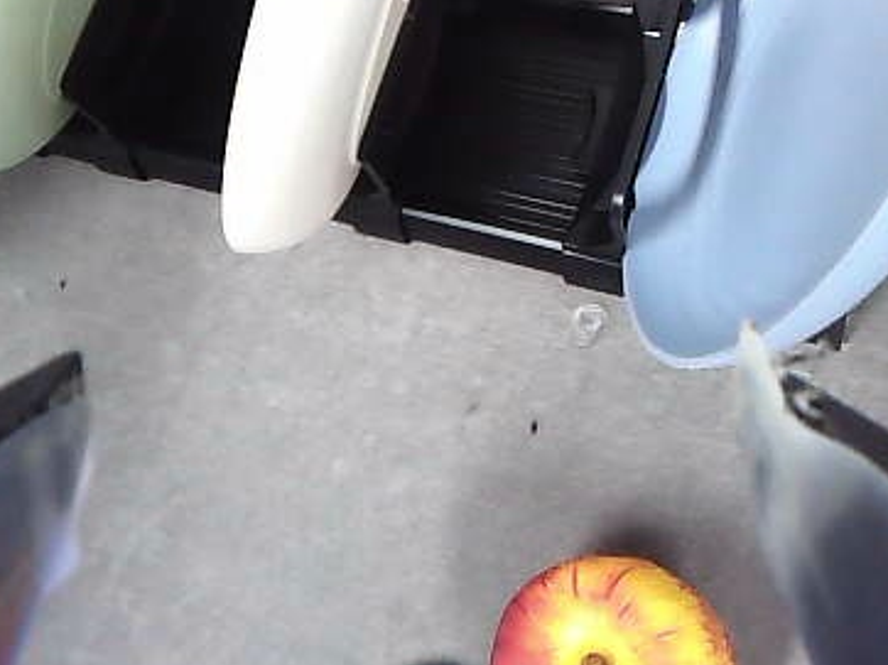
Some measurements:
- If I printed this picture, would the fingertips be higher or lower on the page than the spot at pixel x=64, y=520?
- higher
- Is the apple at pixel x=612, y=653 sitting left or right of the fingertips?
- right
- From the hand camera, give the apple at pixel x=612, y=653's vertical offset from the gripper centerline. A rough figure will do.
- 17 centimetres down
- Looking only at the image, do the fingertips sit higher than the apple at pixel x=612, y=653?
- yes
